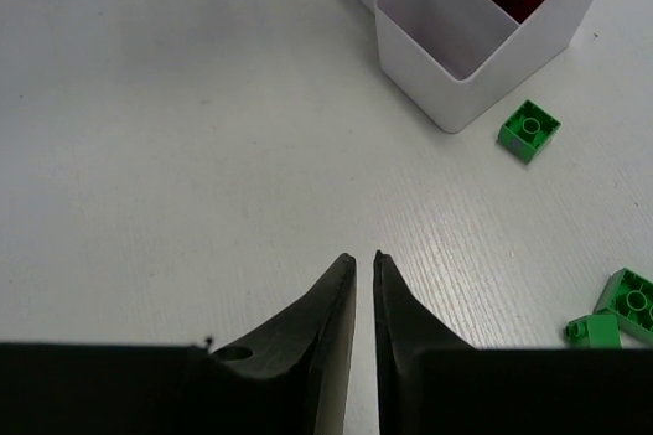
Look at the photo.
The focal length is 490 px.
Turning the picture 90 degrees clockwise into portrait, which half would hold the white container at column 455, row 52, the top or bottom?
Answer: bottom
Suppose this picture is shown in an ordinary, unmirrored preview. Does the dark green lego at column 651, row 315 appear on the right or left side of the small green brick at column 529, row 129?
Answer: right
From the camera's angle, does the dark green lego at column 651, row 315 head right if it's pushed away from the small green brick at column 529, row 129?
Answer: yes
